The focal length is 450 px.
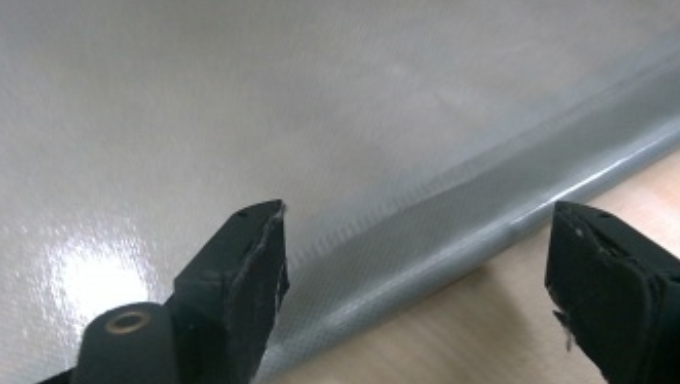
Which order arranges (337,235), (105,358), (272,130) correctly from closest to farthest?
(105,358), (337,235), (272,130)

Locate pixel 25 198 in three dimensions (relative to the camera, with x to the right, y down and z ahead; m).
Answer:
(-0.093, 0.002, 0.140)

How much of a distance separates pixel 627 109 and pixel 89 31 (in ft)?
0.59

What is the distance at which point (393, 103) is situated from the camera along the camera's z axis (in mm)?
141

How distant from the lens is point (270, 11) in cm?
15.9

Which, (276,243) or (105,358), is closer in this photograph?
(105,358)

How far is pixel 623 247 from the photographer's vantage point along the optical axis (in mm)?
70

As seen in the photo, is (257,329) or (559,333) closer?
(257,329)

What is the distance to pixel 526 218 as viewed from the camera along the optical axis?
10.5 centimetres

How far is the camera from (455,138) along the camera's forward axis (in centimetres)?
13.4

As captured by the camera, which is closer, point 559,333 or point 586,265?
point 586,265

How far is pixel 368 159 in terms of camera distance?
134mm

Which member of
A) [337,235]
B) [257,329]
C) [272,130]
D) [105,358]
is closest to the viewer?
[105,358]

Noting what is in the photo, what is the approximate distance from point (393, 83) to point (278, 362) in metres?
0.09

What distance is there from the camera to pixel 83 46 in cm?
16.0

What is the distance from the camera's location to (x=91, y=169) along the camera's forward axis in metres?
0.14

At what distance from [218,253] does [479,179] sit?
6.8 cm

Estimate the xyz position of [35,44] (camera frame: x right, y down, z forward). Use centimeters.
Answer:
(-10.4, -5.1, 16.3)

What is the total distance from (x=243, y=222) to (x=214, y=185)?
2.08 inches

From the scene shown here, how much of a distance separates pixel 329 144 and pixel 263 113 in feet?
0.08

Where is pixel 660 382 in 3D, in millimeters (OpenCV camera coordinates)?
(49, 29, 63)

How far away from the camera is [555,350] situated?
107 mm

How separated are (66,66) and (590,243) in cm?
16.7
